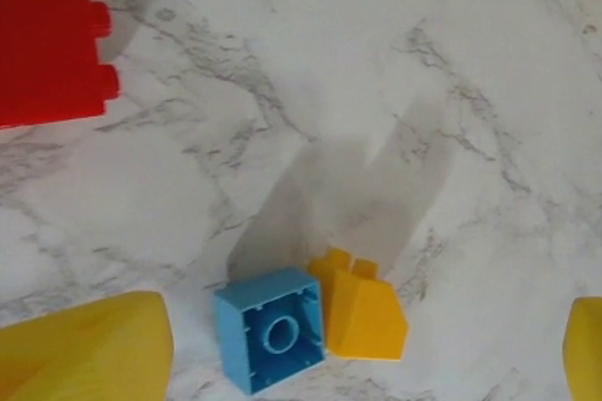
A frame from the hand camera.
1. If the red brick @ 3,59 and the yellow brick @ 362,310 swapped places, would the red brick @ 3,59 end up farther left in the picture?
no
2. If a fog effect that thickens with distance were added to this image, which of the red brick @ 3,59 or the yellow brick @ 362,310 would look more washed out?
the yellow brick
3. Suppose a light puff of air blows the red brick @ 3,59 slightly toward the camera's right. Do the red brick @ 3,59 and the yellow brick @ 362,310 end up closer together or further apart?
closer together
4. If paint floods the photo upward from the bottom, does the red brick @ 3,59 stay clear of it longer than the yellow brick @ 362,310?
yes
